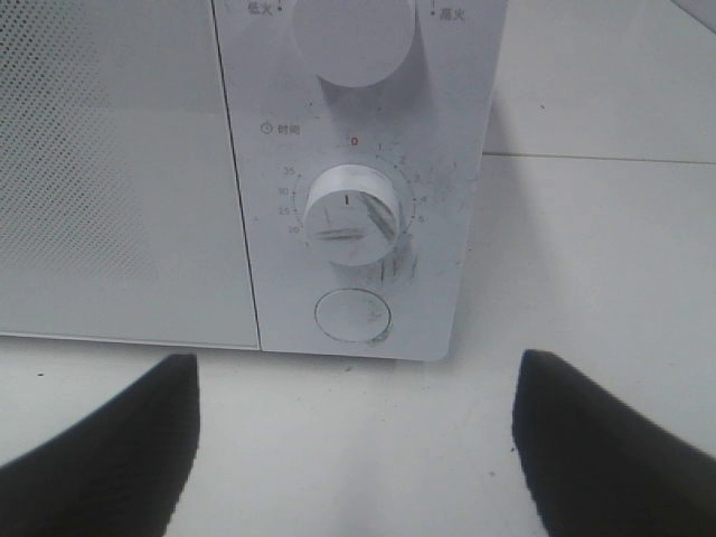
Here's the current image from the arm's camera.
Taking the round button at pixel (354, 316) as the reference point, is the microwave at pixel (235, 173) to the right or to the left in the picture?
Left.

On the screen, to get to the round button, which vertical direction does the microwave at pixel (235, 173) need to take?
Down.

In the direction the gripper is pointing, would moving 30 cm leave the fingertips short of the microwave at pixel (235, 173)? Answer yes or no.
No.

